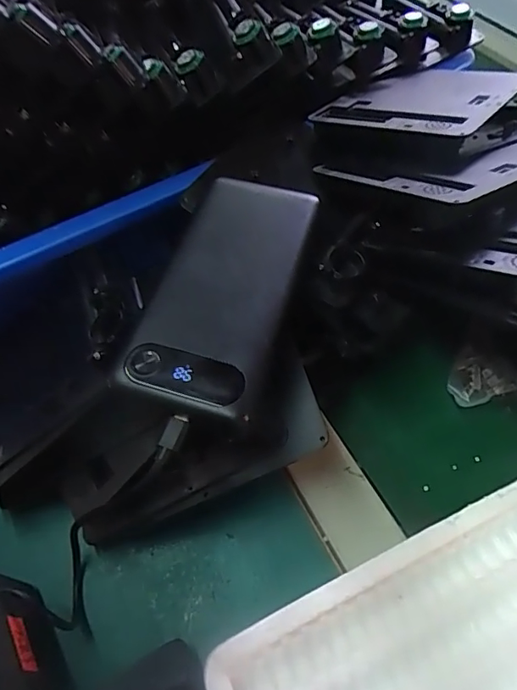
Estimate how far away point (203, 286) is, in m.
0.25
